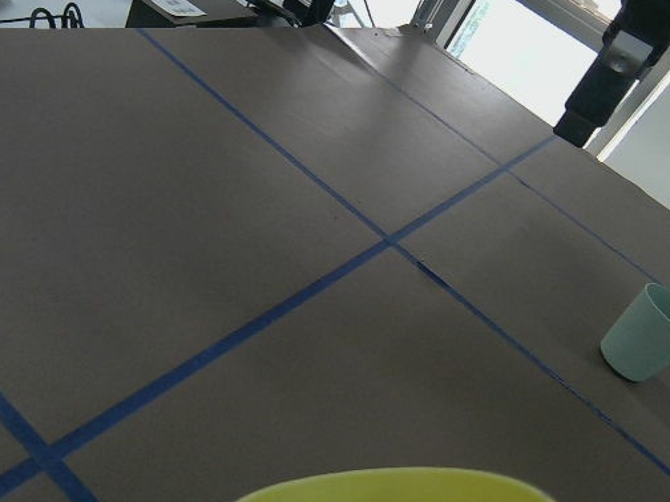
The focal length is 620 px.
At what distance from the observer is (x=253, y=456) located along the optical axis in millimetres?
370

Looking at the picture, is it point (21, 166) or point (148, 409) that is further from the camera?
point (21, 166)

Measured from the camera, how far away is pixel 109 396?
35.6 centimetres

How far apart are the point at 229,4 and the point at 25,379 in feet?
2.78

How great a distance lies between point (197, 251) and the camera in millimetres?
486

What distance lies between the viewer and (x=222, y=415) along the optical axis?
0.38 m

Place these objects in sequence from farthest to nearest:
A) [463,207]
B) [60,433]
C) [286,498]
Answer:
[463,207] > [60,433] > [286,498]

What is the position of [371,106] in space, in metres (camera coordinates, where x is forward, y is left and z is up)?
(0.893, -0.053, 0.209)

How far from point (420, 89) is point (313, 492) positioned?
0.97 m

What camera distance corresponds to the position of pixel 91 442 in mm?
330

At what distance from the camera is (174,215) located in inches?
19.92

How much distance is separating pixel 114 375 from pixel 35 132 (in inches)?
9.68

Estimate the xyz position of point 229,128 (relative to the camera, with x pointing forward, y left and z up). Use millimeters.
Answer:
(656, 112, 131)

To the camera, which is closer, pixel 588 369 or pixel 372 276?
pixel 372 276

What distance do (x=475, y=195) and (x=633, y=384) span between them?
30.6cm

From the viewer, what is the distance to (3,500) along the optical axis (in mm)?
290

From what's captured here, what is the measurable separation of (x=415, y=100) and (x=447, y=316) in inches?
20.55

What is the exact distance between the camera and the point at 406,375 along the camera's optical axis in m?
0.49

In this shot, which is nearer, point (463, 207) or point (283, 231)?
point (283, 231)

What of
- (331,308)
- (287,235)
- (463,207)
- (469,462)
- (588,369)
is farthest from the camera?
(463,207)

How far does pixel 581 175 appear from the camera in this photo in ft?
3.64

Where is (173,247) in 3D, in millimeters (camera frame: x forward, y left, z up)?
(476, 125, 3)

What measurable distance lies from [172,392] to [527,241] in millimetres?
552
